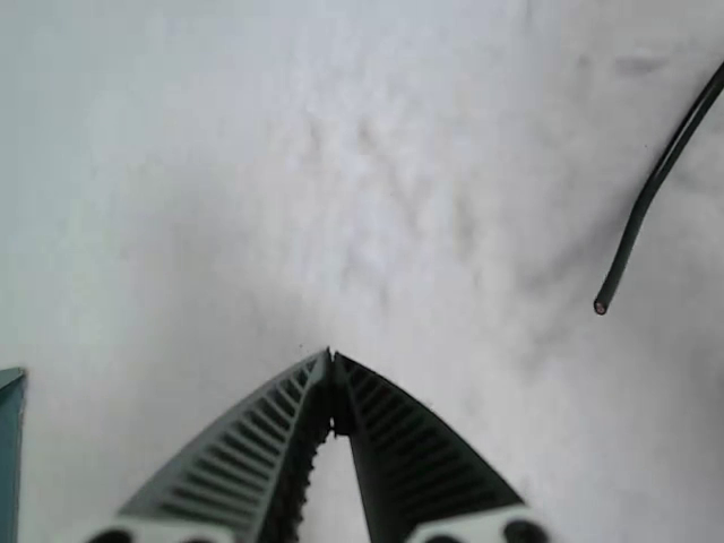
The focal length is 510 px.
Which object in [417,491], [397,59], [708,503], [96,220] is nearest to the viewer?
[417,491]

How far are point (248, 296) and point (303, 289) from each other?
0.022 m

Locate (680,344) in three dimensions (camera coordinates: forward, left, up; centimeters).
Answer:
(14.9, -9.3, -2.1)

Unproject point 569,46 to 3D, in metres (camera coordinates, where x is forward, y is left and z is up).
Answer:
(0.183, -0.074, 0.080)

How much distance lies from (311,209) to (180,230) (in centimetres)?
5.7

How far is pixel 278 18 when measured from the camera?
22.4 centimetres

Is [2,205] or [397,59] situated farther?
[2,205]

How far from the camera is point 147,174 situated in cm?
22.2

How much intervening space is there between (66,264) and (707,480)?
0.244m

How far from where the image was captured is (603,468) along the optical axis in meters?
0.147

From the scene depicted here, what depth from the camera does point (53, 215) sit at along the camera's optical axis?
23.1 centimetres

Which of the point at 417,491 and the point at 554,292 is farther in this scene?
the point at 554,292

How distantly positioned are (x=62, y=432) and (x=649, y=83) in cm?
25.0

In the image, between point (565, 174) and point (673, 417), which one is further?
point (565, 174)

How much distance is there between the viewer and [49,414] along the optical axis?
0.204 meters

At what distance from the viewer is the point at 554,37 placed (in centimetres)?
18.5

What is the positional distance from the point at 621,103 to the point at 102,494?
0.756 ft

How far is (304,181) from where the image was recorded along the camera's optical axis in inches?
7.83

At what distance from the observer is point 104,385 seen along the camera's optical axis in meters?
0.201

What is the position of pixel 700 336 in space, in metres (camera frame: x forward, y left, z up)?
(0.148, -0.098, -0.019)

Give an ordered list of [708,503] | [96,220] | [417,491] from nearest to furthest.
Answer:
[417,491], [708,503], [96,220]

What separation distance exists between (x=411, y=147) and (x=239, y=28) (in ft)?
0.341

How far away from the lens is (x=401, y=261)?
0.590 feet
